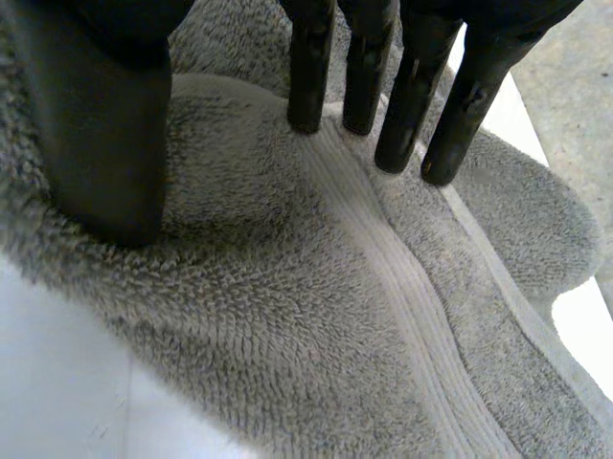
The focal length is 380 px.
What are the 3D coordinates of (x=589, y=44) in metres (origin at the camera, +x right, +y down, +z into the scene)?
(0.404, -0.257, 0.527)

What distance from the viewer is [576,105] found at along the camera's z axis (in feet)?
1.72

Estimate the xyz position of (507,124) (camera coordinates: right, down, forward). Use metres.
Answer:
(0.279, -0.139, 0.512)

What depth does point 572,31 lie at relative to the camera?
548 mm

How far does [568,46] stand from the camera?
0.55 metres

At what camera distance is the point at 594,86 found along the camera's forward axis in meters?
0.51

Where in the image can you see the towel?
[316, 325]

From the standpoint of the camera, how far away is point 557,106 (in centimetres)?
54.3

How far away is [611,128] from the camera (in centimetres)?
48.8

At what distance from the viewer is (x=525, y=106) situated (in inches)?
22.75

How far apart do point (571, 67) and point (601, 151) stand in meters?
0.14

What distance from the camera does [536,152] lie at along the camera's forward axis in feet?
1.75
